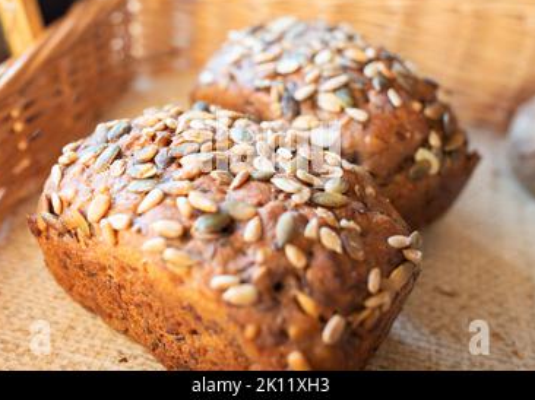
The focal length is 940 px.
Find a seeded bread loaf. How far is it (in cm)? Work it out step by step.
Position in the image: (225, 241)
Endpoints: (44, 194), (407, 291)
Span in the image = √((407 − 44)² + (291 − 194)²) = 376 px
Real span ≈ 16.0 cm
Distance from the camera = focal length × real span ÷ span in the image = 940 × 16.0 ÷ 376 = 40.0 cm
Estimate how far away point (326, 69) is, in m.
0.50
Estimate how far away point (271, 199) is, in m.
0.40
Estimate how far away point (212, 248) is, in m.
0.39
